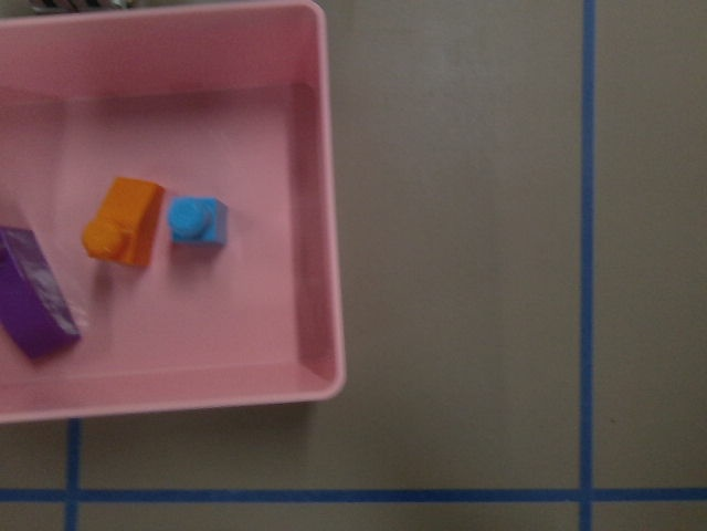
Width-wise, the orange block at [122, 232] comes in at 0.04 m.
